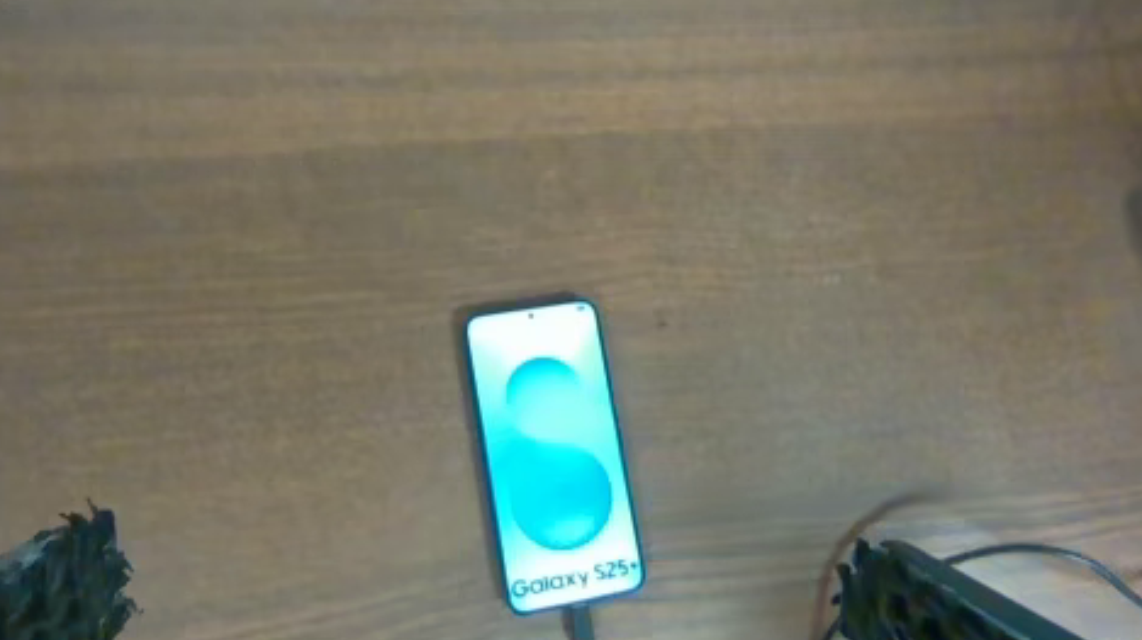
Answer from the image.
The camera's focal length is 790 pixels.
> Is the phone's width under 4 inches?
Yes.
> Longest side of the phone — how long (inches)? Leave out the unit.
6.2
